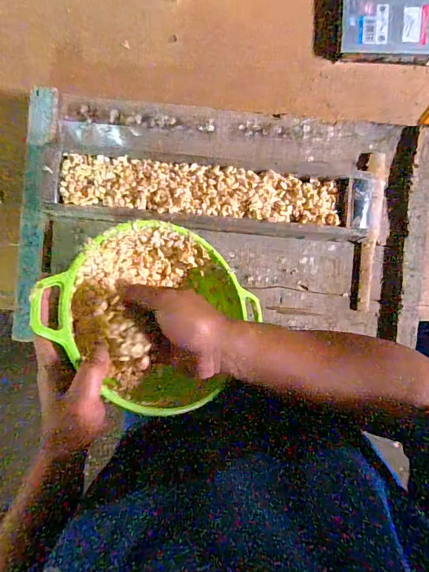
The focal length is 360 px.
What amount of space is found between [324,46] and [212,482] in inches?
23.58

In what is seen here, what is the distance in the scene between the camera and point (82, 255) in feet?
1.191

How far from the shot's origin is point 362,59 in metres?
0.517

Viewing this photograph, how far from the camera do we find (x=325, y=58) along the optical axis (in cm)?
53.2

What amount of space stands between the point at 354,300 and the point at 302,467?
0.817 ft

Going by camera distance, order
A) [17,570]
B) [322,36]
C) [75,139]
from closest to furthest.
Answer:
[17,570]
[75,139]
[322,36]

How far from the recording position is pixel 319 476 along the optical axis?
0.350 meters

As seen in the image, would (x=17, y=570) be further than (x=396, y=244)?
No

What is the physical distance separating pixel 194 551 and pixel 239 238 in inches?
14.32

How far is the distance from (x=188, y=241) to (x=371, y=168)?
280 millimetres

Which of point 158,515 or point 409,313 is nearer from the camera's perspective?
point 158,515

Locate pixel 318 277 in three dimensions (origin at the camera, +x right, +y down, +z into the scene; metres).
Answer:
(0.151, -0.013, 0.520)

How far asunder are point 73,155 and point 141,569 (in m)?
0.451

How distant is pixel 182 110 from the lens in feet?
1.635

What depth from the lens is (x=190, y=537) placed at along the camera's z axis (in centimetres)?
34.1

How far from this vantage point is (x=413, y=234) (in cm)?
49.3

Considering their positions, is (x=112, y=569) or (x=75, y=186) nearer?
(x=112, y=569)

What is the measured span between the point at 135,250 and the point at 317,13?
448 mm

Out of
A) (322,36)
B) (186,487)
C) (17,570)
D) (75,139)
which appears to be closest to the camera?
(17,570)

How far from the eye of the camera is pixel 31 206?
1.580 feet

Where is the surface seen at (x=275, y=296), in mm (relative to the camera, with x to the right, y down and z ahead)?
(89, 14, 524)

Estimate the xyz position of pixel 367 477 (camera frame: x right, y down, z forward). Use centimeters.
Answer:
(14.2, 17.7, 33.5)

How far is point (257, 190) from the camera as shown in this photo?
46.3 centimetres
